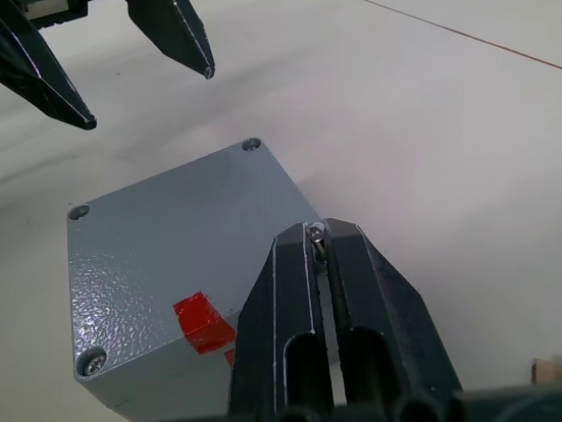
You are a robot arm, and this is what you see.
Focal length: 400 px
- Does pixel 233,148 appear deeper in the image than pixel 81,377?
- Yes.
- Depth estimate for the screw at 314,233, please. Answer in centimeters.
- 10.5 cm.
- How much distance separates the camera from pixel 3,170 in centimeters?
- 26.5 cm.
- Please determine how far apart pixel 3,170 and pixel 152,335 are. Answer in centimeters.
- 23.6 cm.
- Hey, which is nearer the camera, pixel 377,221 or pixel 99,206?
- Pixel 99,206.
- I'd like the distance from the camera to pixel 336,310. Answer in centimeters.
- 7.2 cm.
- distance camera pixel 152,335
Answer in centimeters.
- 9.6 cm.
